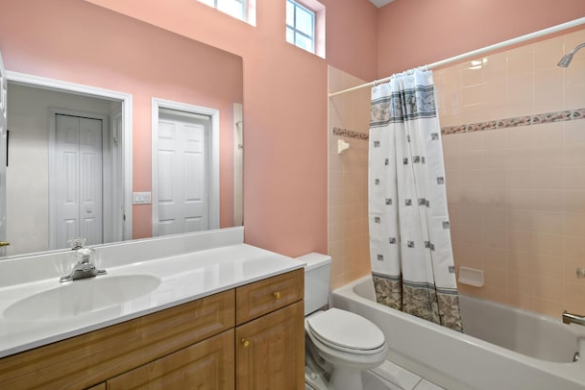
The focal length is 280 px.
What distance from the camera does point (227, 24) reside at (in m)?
1.54

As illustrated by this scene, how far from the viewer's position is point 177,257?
4.36 ft

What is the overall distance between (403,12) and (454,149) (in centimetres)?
131

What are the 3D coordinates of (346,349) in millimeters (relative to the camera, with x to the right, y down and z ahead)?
(262, 755, 1376)

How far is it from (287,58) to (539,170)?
1856 millimetres

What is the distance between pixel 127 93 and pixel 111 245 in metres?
0.67

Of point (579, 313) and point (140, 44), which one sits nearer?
point (140, 44)

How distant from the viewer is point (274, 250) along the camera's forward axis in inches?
71.5

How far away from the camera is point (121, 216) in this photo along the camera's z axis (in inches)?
48.3

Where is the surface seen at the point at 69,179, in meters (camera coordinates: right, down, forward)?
(-0.89, -0.06, 1.10)

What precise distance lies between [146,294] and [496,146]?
2.38m

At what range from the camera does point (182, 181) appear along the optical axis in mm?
1411

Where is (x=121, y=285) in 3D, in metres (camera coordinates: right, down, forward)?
(-0.67, 0.35, 1.08)

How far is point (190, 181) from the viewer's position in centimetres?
144

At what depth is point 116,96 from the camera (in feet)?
3.93

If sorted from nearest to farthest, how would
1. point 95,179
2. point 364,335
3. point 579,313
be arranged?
point 95,179 → point 364,335 → point 579,313

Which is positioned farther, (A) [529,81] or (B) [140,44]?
(A) [529,81]

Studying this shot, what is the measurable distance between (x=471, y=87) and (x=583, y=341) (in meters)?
1.73

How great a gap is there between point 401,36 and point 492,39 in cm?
73

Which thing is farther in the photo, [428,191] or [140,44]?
[428,191]

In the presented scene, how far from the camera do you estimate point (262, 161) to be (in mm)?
1730

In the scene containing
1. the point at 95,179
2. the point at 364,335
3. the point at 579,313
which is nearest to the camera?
the point at 95,179

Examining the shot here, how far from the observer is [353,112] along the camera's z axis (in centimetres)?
235
